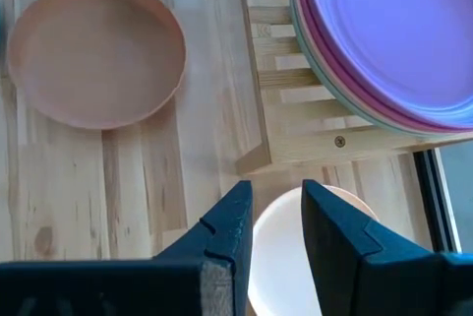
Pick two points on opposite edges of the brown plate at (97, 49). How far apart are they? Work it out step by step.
Real size: about 20.0 cm
Edges: (8, 55), (185, 55)
Apparent size = 185 - 8 = 177 px
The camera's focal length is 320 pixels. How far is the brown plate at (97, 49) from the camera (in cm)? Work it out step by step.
Depth = focal length * real size / apparent size = 320 * 20.0 / 177 = 36.2 cm
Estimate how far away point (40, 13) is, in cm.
38.2
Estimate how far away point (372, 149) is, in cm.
25.1
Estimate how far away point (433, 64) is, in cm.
22.7
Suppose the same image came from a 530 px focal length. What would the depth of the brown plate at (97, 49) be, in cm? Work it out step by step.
Depth = focal length * real size / apparent size = 530 * 20.0 / 177 = 59.9 cm
